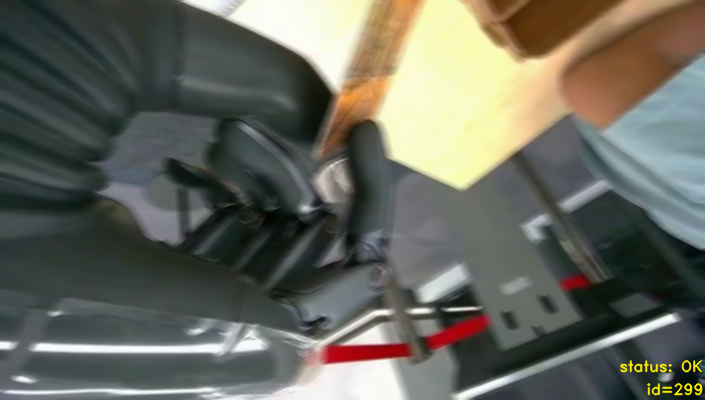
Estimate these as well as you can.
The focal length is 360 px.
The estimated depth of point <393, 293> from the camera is 137 centimeters.
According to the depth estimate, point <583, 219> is 309 centimeters from the camera.
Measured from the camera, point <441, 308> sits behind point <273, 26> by 337 centimeters.
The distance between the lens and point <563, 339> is 80 centimeters.
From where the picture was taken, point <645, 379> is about 225 centimeters away.
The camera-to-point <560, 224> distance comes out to 120 centimeters.
